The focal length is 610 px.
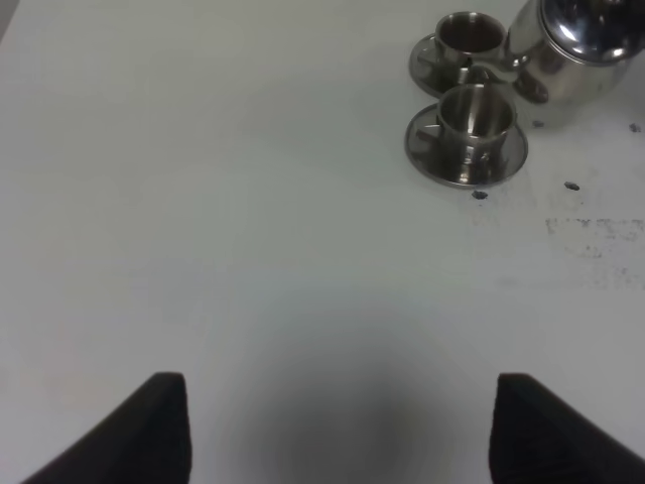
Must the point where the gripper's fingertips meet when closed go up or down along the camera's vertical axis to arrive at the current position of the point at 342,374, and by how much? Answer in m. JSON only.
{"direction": "down", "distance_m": 0.048}

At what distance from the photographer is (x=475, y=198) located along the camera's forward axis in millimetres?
452

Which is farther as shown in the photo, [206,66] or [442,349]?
[206,66]

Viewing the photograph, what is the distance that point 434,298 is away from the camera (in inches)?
15.85

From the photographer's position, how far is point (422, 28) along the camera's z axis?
572mm

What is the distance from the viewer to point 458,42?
0.52m

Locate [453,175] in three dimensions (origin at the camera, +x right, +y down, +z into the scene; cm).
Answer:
(9.3, -5.2, 45.4)

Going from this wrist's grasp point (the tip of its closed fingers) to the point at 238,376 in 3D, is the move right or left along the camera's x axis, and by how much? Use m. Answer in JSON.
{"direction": "left", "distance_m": 0.058}

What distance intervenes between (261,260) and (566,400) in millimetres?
211

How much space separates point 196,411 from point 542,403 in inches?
2.27

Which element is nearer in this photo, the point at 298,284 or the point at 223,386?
the point at 223,386

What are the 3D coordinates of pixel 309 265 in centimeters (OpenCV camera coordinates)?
(-1.2, 1.4, 41.7)

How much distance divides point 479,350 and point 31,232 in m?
0.32

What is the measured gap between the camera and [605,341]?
38.4 cm

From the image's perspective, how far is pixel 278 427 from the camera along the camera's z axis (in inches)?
13.92

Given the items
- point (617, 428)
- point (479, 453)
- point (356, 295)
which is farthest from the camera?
point (356, 295)

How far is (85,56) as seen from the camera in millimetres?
546

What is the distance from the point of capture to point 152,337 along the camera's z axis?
0.39 m

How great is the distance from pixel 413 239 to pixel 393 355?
91mm

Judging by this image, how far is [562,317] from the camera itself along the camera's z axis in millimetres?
394

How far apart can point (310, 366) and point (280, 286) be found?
0.06m

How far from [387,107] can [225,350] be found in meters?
0.25

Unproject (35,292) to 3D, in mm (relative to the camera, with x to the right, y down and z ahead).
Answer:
(-192, 31, 405)

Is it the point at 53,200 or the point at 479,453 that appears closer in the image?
the point at 479,453

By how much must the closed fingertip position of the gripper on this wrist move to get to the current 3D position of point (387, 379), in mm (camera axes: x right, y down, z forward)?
(32, 51, 246)

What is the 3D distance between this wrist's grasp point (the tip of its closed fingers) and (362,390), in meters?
0.25

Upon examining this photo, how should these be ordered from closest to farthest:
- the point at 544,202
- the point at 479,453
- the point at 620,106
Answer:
the point at 479,453, the point at 544,202, the point at 620,106
